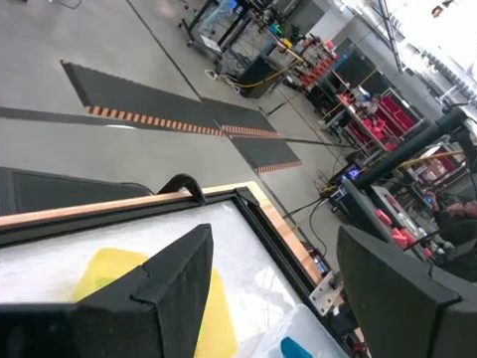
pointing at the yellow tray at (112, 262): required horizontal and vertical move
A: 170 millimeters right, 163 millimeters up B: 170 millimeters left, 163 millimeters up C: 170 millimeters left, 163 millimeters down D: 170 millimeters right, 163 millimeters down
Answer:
C
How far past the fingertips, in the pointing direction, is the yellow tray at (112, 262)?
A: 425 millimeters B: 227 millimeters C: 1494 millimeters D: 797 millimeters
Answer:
B
